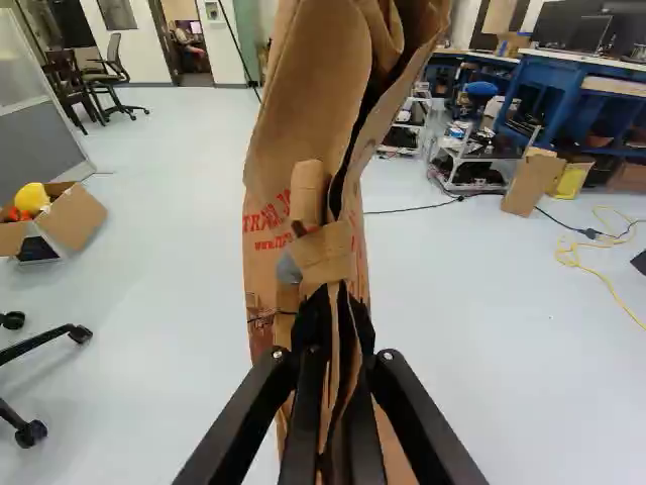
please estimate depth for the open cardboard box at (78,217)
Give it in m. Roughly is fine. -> 1.4 meters.
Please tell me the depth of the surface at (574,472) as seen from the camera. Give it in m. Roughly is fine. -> 0.7 meters.
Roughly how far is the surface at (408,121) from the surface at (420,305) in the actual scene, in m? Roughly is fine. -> 2.3 meters.
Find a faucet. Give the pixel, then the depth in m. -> Faucet not found.
